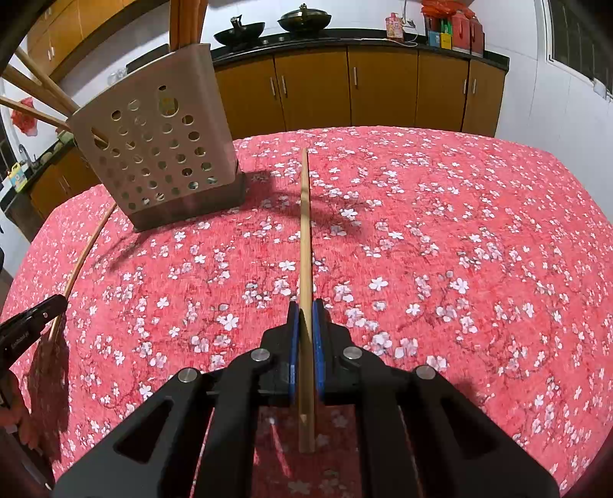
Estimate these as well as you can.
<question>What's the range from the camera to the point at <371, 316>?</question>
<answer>0.124 m.</answer>
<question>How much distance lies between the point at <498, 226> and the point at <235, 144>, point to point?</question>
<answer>0.324 m.</answer>
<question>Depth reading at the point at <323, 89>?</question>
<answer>1.050 m.</answer>
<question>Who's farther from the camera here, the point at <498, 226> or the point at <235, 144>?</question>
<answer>The point at <235, 144>.</answer>
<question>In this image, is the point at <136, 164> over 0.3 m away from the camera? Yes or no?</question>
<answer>No.</answer>
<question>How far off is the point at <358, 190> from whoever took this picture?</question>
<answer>0.200 m.</answer>
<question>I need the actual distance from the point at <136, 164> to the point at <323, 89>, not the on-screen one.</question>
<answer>1.213 m.</answer>
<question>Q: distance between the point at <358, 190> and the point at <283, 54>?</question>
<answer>1.161 m.</answer>
